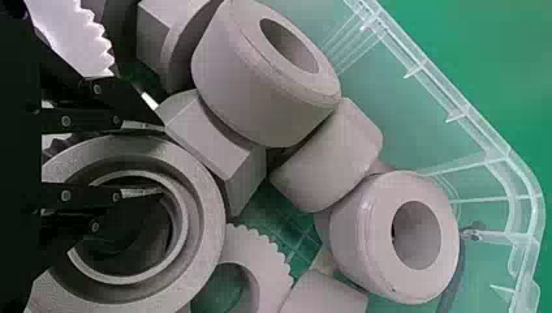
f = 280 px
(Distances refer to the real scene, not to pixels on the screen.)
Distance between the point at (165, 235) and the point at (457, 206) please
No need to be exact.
The distance is about 25 centimetres.
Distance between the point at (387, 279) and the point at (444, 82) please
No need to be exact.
The distance is about 15 centimetres.
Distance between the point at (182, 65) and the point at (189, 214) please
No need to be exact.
The distance is about 11 centimetres.
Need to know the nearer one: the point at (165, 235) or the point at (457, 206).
The point at (165, 235), by the look of it.
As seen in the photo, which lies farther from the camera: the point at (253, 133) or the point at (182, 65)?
The point at (182, 65) lies farther out.
